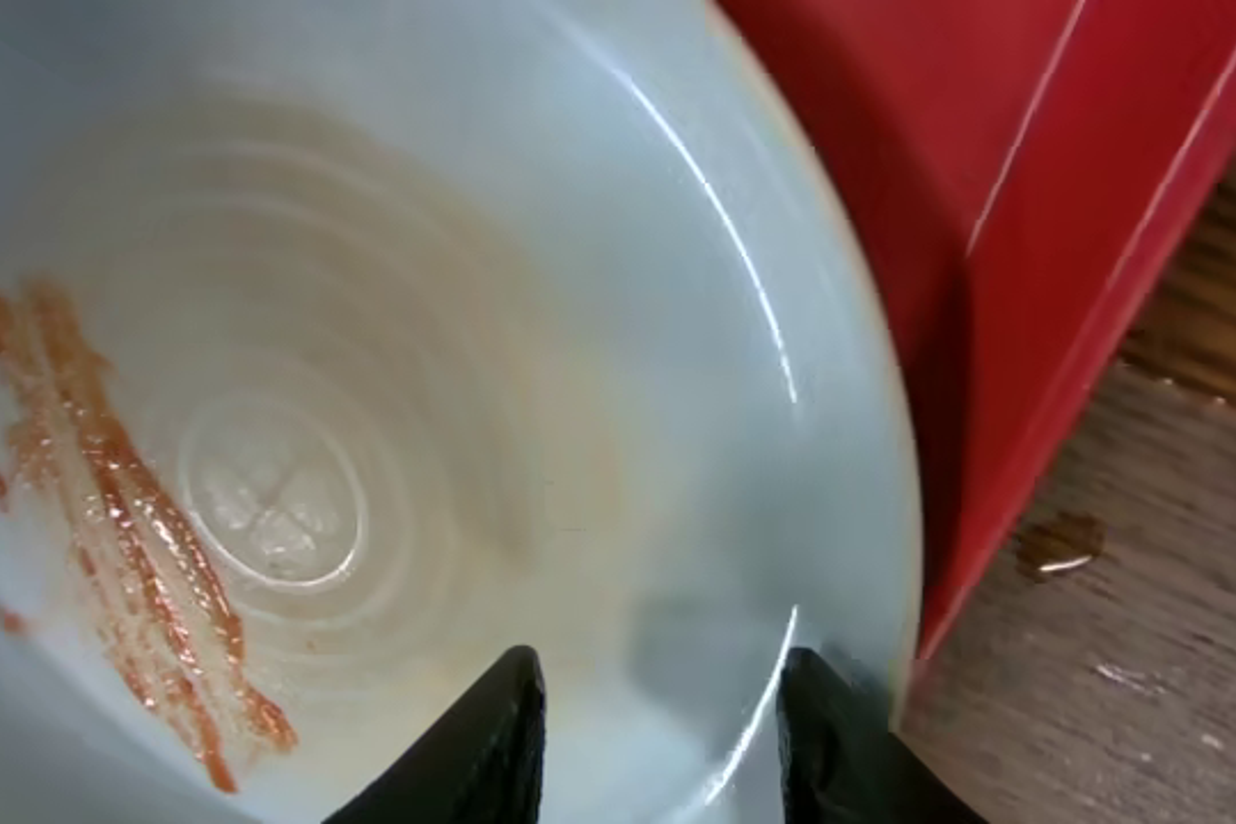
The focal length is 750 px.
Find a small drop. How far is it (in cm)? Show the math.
Pixel: (1058, 545)
Edges: (1016, 559), (1104, 528)
Apparent span = √((1104 - 1016)² + (559 - 528)²) = 93 px
Actual span ≈ 1.1 cm
Depth = focal length × actual span / apparent span = 750 × 1.1 / 93 = 8.9 cm
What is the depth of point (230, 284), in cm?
10.6
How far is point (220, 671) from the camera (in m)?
0.127
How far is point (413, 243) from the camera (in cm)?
9.6
